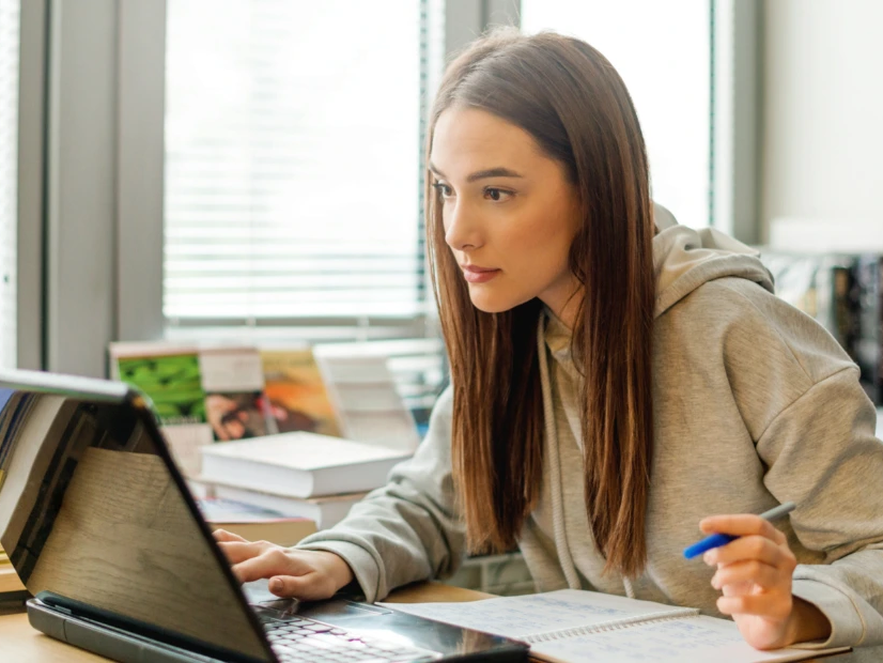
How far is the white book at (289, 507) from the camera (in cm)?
159.8
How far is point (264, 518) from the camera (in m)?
1.528
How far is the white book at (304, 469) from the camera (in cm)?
165.6
